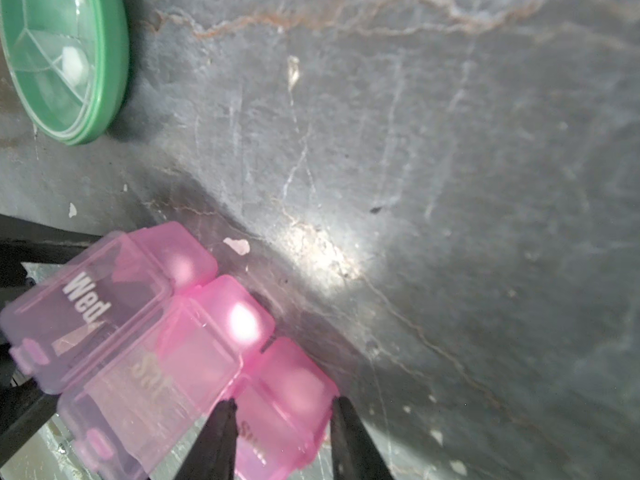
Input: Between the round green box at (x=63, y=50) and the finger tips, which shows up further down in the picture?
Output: In the picture, the finger tips appear further down.
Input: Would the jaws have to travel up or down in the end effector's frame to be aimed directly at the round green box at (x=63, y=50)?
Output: It's up.
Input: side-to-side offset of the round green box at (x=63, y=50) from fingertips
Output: Best guess: 86 mm left.
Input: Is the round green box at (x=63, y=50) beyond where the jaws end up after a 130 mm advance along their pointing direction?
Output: no
